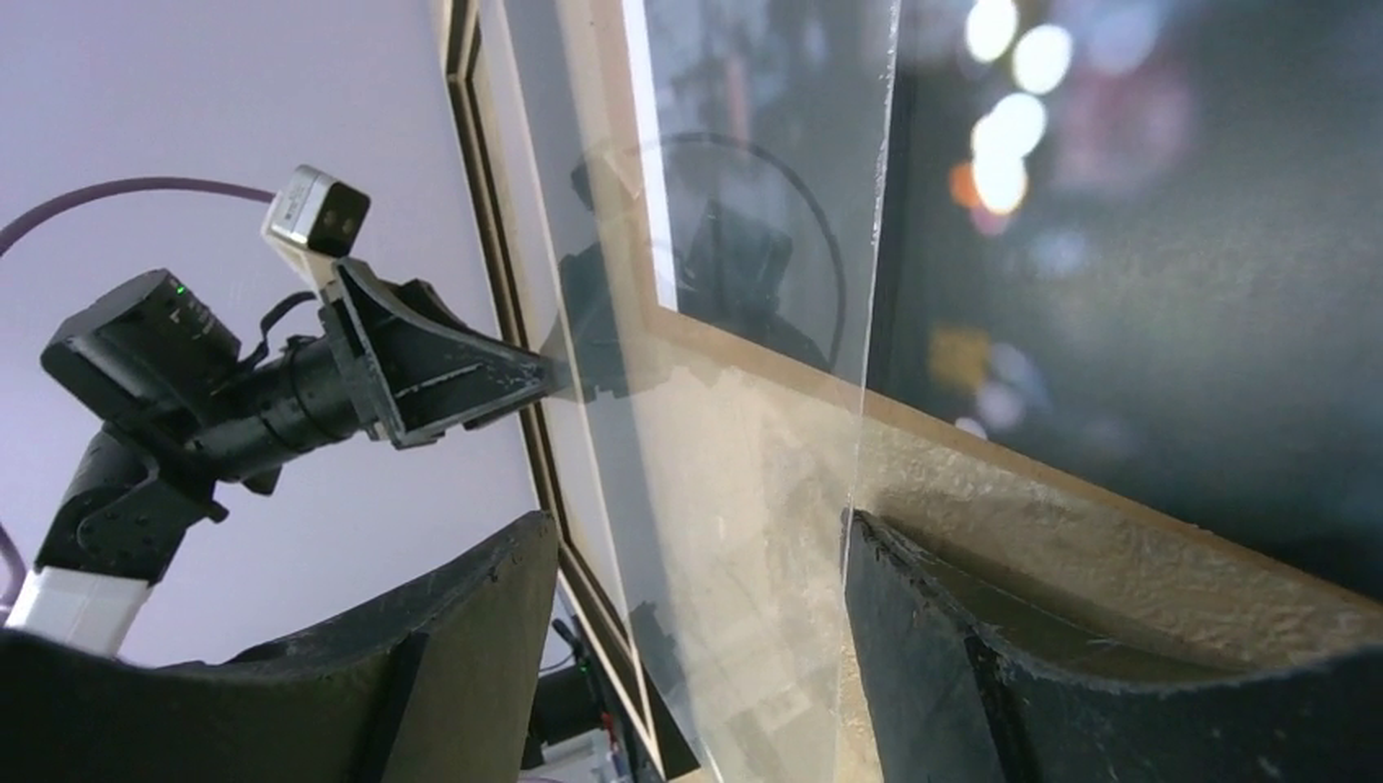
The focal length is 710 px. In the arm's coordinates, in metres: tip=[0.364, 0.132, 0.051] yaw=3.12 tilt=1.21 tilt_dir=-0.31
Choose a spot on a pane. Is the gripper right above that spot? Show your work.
Pane: pixel (693, 123)
Going straight down, the gripper lands at: (838, 488)
Offset right in the picture ≈ -0.069 m
Offset up in the picture ≈ 0.067 m
Picture right, in the arm's axes = (cos(yaw), sin(yaw)) = (cos(3.12), sin(3.12)) = (-1.000, 0.022)
Picture up, in the arm's axes = (-sin(yaw), cos(yaw)) = (-0.022, -1.000)
Move = offset right × picture right + offset up × picture up = -0.069 × (-1.000, 0.022) + 0.067 × (-0.022, -1.000) = (0.068, -0.069) m
New position = tip + move = (0.364, 0.132) + (0.068, -0.069) = (0.432, 0.063) m
Distance to move = √(0.068² + (-0.069)²) = 0.097 m
Lined up (within 0.02 m)? 0.097 ≥ 0.02, so no
